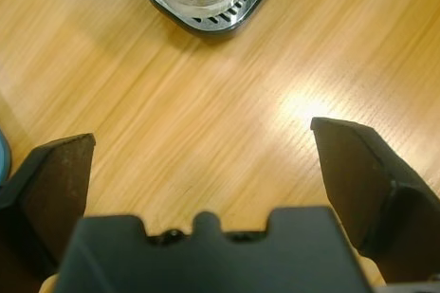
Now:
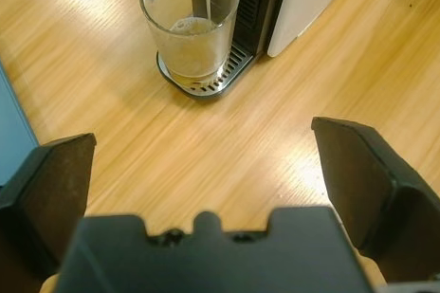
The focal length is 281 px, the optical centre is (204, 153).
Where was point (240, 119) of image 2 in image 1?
[265, 62]
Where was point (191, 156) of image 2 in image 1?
[200, 120]
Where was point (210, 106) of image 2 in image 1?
[222, 47]
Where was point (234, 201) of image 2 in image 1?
[262, 177]
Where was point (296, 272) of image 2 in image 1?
on the gripper
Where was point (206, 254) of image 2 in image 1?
on the gripper
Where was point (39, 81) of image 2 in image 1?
out of view
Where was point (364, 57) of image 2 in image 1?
out of view
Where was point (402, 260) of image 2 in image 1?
on the gripper
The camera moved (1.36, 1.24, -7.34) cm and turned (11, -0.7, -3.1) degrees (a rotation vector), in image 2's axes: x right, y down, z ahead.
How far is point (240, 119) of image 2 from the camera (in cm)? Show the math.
Match in image 1: (265, 62)
Lens distortion: small
Corrected for the turn = (265, 62) rotated by (-11, 0.7, 3.1) degrees = (269, 122)
Parallax in x = 269 − 240 = 29 px
Pixels from centre = 269 − 204 = 65 px
Depth = (focal length × move right − pixels from centre × move ahead) ÷ parallax = (281 × 1.36 − 65 × (-7.34)) ÷ 29 = (382.16 − (-477.1)) ÷ 29 = 859.26 ÷ 29 = 29.6 cm
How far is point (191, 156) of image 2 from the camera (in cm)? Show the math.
Match in image 1: (200, 120)
Lens distortion: small
Corrected for the turn = (200, 120) rotated by (-11, 0.7, 3.1) degrees = (204, 174)
Parallax in y = 174 − 156 = 18 px
Pixels from centre = 174 − 153 = 21 px
Depth = (focal length × move down − pixels from centre × move ahead) ÷ parallax = (281 × 1.24 − 21 × (-7.34)) ÷ 18 = (348.44 − (-154.14)) ÷ 18 = 502.58 ÷ 18 = 27.9 cm
